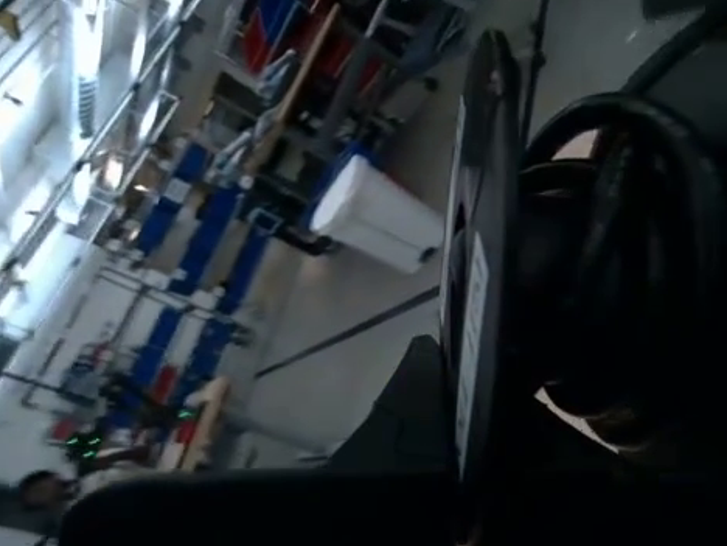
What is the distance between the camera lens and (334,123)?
11.745 ft

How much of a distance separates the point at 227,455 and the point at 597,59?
2.554 m

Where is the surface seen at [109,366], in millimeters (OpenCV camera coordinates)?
(-2489, 922, 5164)

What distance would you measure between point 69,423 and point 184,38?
400.9 cm

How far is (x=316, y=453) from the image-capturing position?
2.780 meters

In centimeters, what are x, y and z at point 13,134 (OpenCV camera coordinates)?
(-316.7, -125.6, 485.2)

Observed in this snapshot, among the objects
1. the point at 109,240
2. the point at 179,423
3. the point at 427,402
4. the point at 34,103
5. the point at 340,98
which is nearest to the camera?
the point at 427,402

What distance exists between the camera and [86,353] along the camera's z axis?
5.142 meters

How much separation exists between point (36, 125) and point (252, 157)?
2.846 meters

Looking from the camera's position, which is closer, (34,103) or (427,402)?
(427,402)

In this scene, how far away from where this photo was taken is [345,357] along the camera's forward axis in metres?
3.143

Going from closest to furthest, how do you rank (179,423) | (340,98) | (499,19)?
1. (179,423)
2. (499,19)
3. (340,98)

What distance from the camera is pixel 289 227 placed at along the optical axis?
4126 millimetres

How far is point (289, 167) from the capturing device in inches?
150.65

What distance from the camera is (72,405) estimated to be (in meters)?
4.975

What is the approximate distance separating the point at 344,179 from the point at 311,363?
1.564 metres

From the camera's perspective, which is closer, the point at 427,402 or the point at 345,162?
the point at 427,402

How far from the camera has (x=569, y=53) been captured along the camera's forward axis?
2344 mm

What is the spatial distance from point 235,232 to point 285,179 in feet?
5.766

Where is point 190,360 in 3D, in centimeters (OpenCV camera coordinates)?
(-172.8, 87.7, 521.3)

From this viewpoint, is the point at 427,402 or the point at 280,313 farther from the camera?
the point at 280,313

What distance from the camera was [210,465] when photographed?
247.6 centimetres

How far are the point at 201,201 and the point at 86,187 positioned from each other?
132.4 centimetres
